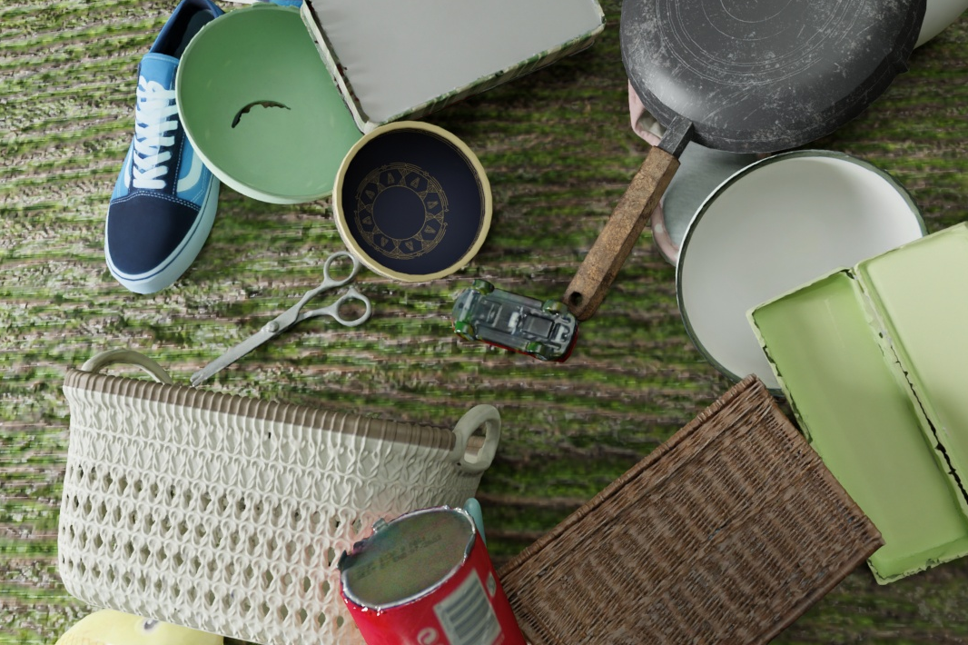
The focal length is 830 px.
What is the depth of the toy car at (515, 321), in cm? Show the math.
Edge pixels: (454, 304), (577, 338)
Physical span ~ 9.0 cm
Span in pixels = sqrt((577 - 454)**2 + (338 - 304)**2) = 128 px
Distance = focal length * physical span / span in pixels = 830 * 9.0 / 128 = 58.4 cm
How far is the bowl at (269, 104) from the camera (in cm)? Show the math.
Edge pixels: (217, 17), (312, 201)
Physical span ~ 15.7 cm
Span in pixels = sqrt((312 - 217)**2 + (201 - 17)**2) = 207 px
Distance = focal length * physical span / span in pixels = 830 * 15.7 / 207 = 63.0 cm
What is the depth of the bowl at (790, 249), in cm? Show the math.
Edge pixels: (869, 163), (697, 349)
Physical span ~ 16.3 cm
Span in pixels = sqrt((869 - 697)**2 + (349 - 163)**2) = 253 px
Distance = focal length * physical span / span in pixels = 830 * 16.3 / 253 = 53.5 cm
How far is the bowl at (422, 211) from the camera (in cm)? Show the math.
Edge pixels: (332, 201), (491, 201)
Physical span ~ 11.7 cm
Span in pixels = 491 - 332 = 159 px
Distance = focal length * physical span / span in pixels = 830 * 11.7 / 159 = 61.1 cm
